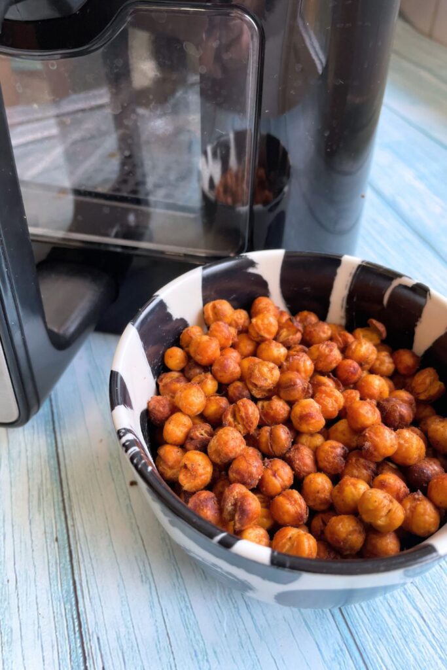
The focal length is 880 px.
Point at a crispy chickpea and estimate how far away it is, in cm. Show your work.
Position in the image: (240, 506)
Edge pixels: (231, 483), (247, 527)
Apparent size = sqrt((247 - 231)**2 + (527 - 483)**2) = 47 px
Real size ~ 1.0 cm
Depth = focal length * real size / apparent size = 880 * 1.0 / 47 = 18.7 cm
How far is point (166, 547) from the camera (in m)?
0.23
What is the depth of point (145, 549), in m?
0.23
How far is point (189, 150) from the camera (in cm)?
26.1
